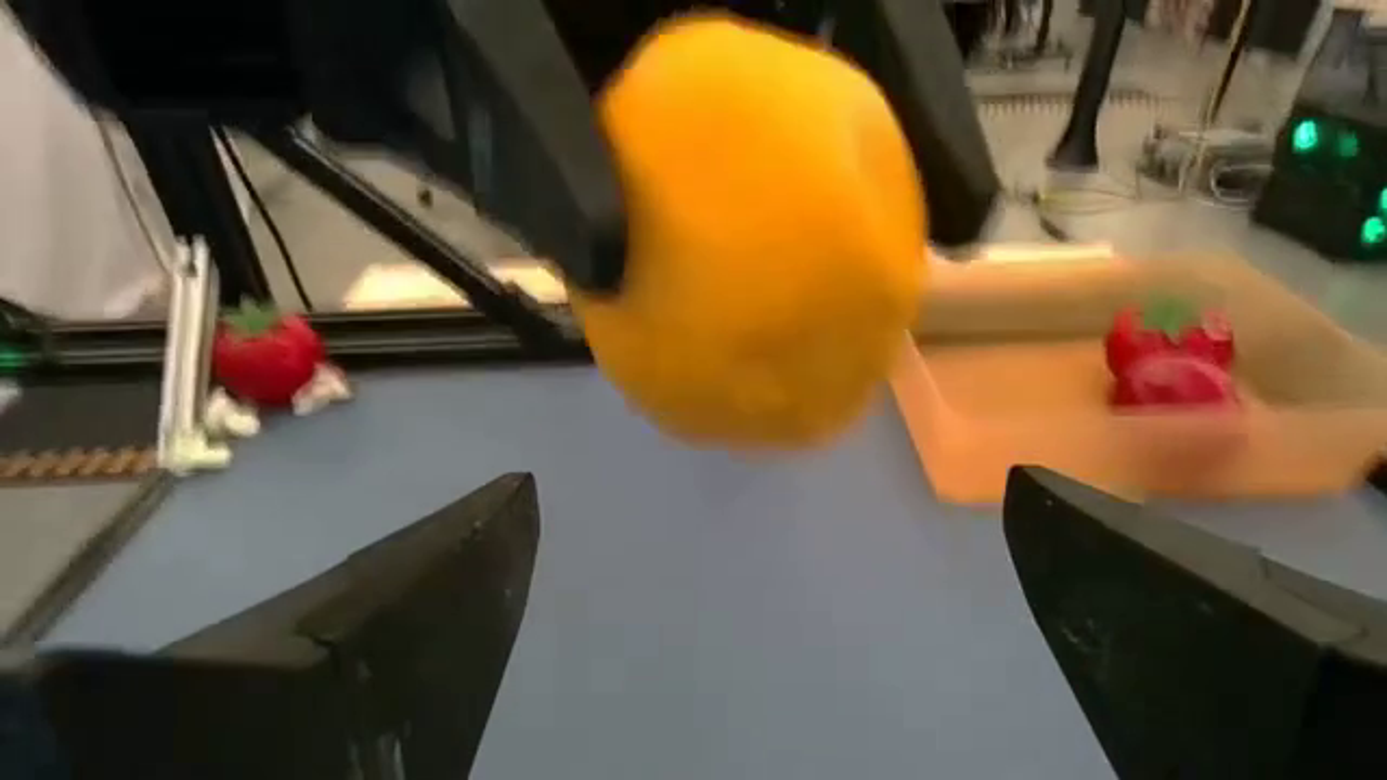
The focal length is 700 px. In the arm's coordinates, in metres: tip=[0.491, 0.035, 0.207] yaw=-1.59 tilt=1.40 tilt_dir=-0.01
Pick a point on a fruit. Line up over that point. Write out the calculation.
Fruit: at (757, 228)
Spot straight below the gripper: (761, 509)
Error right in the image: about -0.003 m
Error up in the image: about -0.008 m, ignoring height (the point only appears above the landing spot because of the viewpoint)
Image right, in the arm's axes = (cos(yaw), sin(yaw)) = (cos(-1.59), sin(-1.59)) = (-0.019, -1.000)
Image up, in the arm's axes = (-sin(yaw), cos(yaw)) = (1.000, -0.019)
Move = error right * image right + error up * image up = -0.003 * (-0.019, -1.000) + (-0.008) * (1.000, -0.019) = (-0.008, 0.003) m
Target = tip + move = (0.491, 0.035) + (-0.008, 0.003) = (0.483, 0.038) m
Length of the move = sqrt((-0.008)^2 + 0.003^2) = 0.009 m
Lined up before the move (within 0.02 m)? 0.009 < 0.02, so yes
